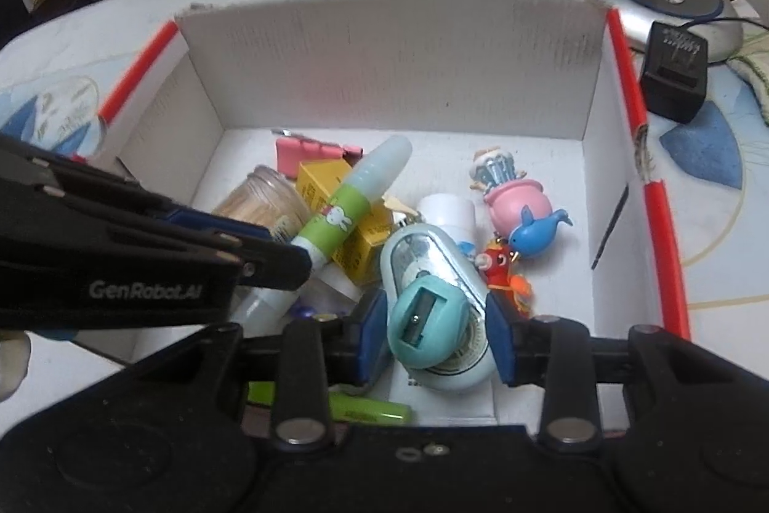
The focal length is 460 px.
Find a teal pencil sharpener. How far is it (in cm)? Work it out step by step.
Position in the image: (426, 323)
Endpoints: (405, 368), (448, 283)
Apparent size = sqrt((448 - 405)^2 + (368 - 283)^2) = 95 px
Physical size: about 3.9 cm
Distance from the camera = focal length * physical size / apparent size = 460 * 3.9 / 95 = 18.9 cm
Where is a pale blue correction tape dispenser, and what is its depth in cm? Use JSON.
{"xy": [430, 249], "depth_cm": 21.1}
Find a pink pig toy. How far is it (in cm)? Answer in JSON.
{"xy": [516, 200], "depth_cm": 24.3}
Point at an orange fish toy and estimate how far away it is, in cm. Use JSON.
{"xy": [500, 265], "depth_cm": 22.8}
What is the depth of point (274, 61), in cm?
27.9
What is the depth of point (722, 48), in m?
0.34
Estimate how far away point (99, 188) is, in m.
0.14
